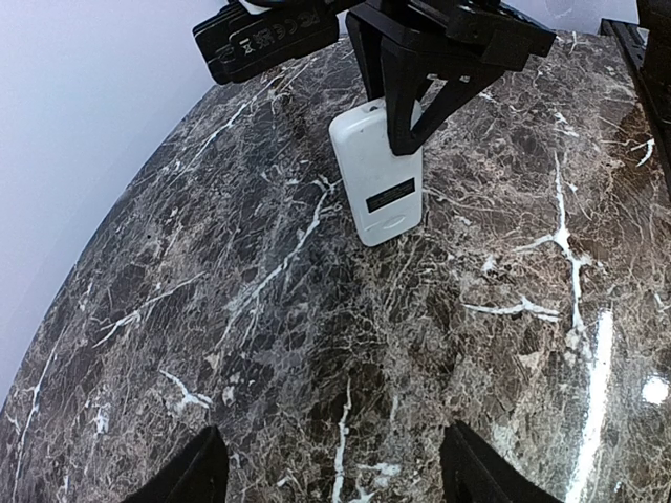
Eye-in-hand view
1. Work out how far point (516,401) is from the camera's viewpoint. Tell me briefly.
I'd say 19.4 cm.
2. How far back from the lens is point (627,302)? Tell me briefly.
Depth: 19.5 cm.
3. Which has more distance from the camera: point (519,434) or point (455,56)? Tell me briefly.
I'd go with point (519,434).
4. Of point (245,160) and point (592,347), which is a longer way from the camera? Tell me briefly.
Point (245,160) sits farther back.
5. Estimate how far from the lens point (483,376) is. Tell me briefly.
Roughly 21.0 cm.
